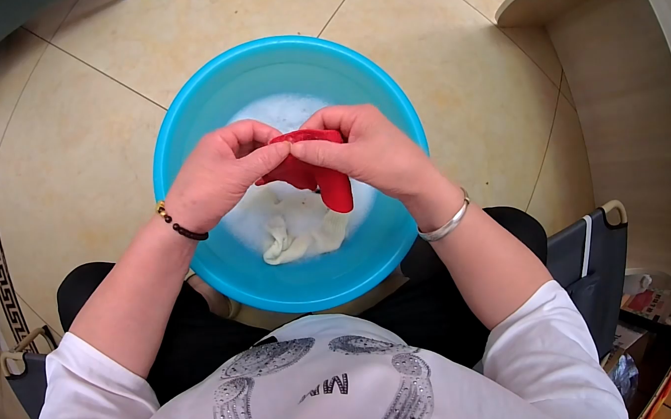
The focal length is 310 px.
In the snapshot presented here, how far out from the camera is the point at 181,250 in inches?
9.27

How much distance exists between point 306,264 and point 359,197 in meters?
0.140

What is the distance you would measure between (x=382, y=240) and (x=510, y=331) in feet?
0.772

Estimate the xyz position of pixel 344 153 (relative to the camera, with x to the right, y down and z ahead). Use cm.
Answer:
(0.8, -4.5, 24.4)

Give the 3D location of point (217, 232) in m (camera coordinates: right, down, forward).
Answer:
(-0.181, 0.037, 0.448)

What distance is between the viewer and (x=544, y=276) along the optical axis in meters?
0.255

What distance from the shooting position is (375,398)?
0.192m

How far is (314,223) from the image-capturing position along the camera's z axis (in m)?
0.496

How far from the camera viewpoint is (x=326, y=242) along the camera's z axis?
19.37 inches

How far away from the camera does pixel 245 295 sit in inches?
14.19

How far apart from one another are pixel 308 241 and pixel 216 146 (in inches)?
10.86

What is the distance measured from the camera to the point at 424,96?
759 millimetres

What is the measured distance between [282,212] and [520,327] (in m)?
0.379

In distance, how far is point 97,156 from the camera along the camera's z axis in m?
0.616

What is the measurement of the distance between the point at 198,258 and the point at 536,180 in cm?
98.8

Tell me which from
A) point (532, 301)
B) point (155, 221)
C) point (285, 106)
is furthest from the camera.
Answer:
point (285, 106)

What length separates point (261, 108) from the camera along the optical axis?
1.545 ft

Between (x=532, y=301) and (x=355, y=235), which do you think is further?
(x=355, y=235)

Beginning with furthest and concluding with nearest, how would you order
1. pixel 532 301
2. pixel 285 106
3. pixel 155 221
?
1. pixel 285 106
2. pixel 532 301
3. pixel 155 221

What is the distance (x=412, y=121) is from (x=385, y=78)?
68 mm

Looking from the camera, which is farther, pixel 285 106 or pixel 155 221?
pixel 285 106

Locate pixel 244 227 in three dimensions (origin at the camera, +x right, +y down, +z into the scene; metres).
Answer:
(-0.145, 0.029, 0.479)
